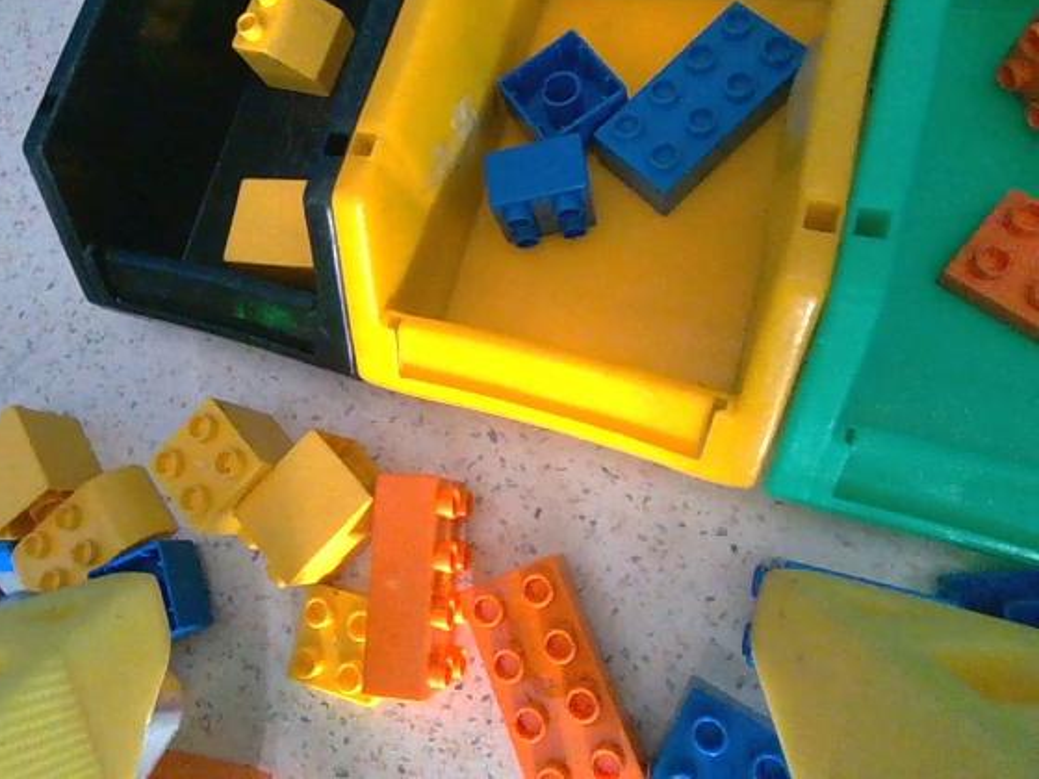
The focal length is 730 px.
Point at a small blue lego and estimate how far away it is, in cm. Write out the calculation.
Location: (538, 180)
Edge pixels: (491, 202), (589, 182)
Size in pixels = √((589 - 491)² + (202 - 182)²) = 100 px
Physical size ≈ 3.0 cm
Distance = focal length · physical size / size in pixels = 730 · 3.0 / 100 = 21.9 cm
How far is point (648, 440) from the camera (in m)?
0.197
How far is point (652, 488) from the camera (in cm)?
22.7
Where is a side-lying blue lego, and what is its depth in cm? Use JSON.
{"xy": [171, 561], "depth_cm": 25.0}
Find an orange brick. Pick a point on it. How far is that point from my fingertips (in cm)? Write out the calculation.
Where the fingertips would meet: at (458, 611), depth ≈ 9.3 cm
Orange brick: at (533, 638), depth ≈ 20.8 cm
Ahead = object depth - fingertip depth = 20.8 - 9.3 = 11.5 cm
Right of the fingertips ≈ 2.3 cm
Down from the fingertips ≈ 5.1 cm
Total distance = √(ahead² + right² + down²) = √(11.5² + 2.3² + 5.1²) = 12.8 cm
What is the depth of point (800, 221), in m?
0.156
